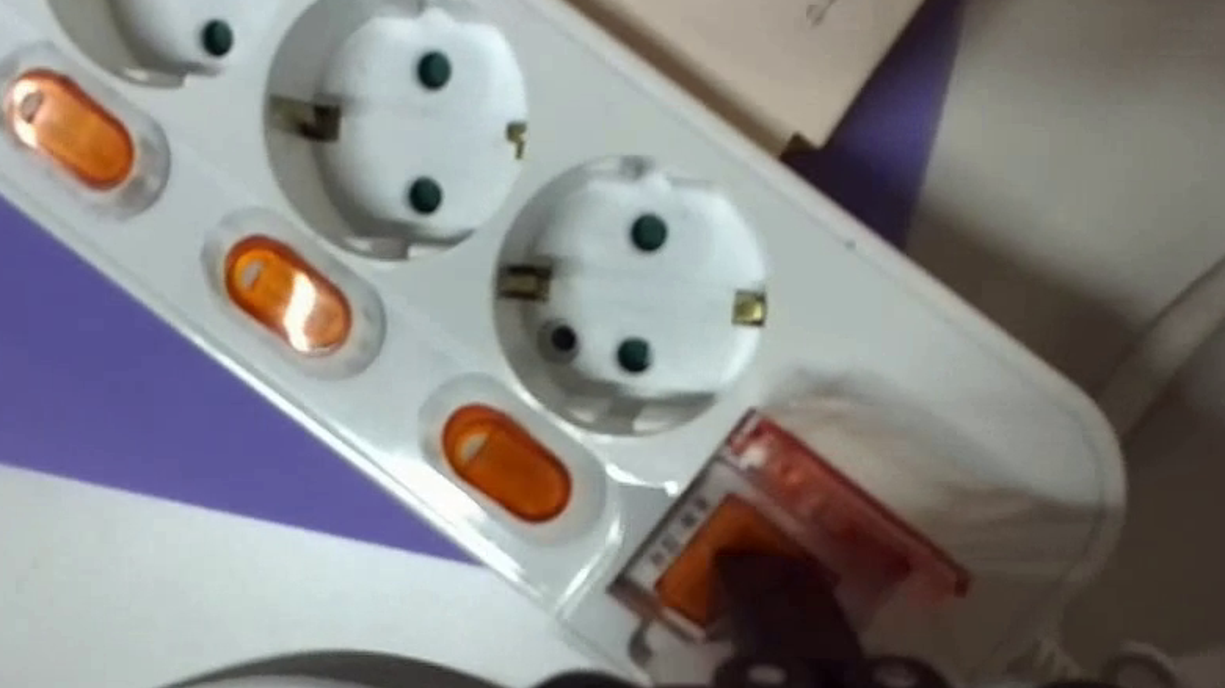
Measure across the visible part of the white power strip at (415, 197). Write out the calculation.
Real span ≈ 7.3 cm
Edge pixels: (265, 394), (564, 3)
Span in the image = √((564 - 265)² + (394 - 3)²) = 492 px
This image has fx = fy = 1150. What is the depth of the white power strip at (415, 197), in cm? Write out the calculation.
Distance = focal length × real span / span in the image = 1150 × 7.3 / 492 = 17.1 cm
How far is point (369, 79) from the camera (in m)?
0.179
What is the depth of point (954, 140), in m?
0.189
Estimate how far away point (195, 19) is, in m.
0.183
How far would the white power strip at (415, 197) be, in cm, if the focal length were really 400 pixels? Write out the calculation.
Distance = focal length × real span / span in the image = 400 × 7.3 / 492 = 5.9 cm
